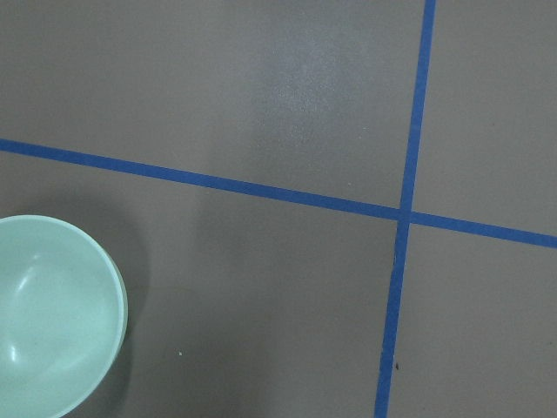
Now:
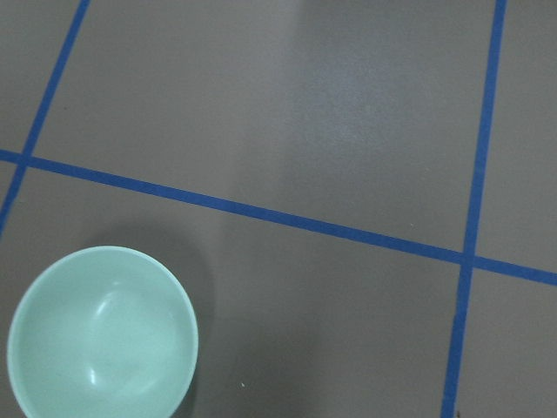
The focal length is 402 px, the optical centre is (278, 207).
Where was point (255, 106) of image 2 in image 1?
[185, 66]
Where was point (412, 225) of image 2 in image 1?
[349, 184]
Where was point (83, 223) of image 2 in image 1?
[2, 195]
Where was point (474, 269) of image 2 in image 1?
[411, 224]
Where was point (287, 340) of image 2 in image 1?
[226, 305]
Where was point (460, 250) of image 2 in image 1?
[397, 206]
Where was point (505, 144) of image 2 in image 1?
[439, 101]
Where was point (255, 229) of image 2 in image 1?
[189, 194]
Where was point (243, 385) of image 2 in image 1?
[180, 354]
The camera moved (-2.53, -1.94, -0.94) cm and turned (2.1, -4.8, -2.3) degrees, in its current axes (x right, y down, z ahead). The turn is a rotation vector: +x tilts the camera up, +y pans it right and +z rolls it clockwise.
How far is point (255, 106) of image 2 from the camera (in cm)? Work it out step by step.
In image 1: (185, 66)
Lens distortion: small
With the camera's turn undone = (185, 66) rotated by (-2.1, 4.8, 2.3) degrees = (226, 81)
Shift in x = 226 − 255 = -29 px
Pixels from centre = 226 − 278 = -52 px
Depth = (focal length × move right − pixels from centre × move ahead) / shift = (402 × (-2.53) − (-52) × (-0.94)) / (-29) = (-1017.06 − 48.88) / (-29) = -1065.94 / (-29) = 36.8 cm
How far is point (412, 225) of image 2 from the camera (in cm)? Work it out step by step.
In image 1: (349, 184)
Lens distortion: small
With the camera's turn undone = (349, 184) rotated by (-2.1, 4.8, 2.3) degrees = (385, 202)
Shift in x = 385 − 412 = -27 px
Pixels from centre = 385 − 278 = 107 px
Depth = (focal length × move right − pixels from centre × move ahead) / shift = (402 × (-2.53) − 107 × (-0.94)) / (-27) = (-1017.06 − (-100.58)) / (-27) = -916.48 / (-27) = 33.9 cm
